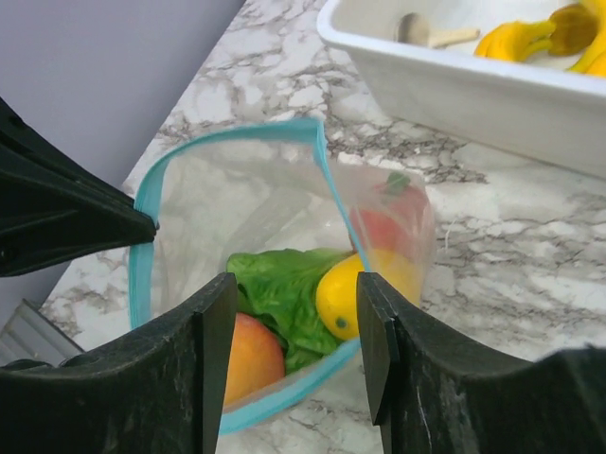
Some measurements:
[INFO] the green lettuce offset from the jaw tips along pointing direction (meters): 0.060
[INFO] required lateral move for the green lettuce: left
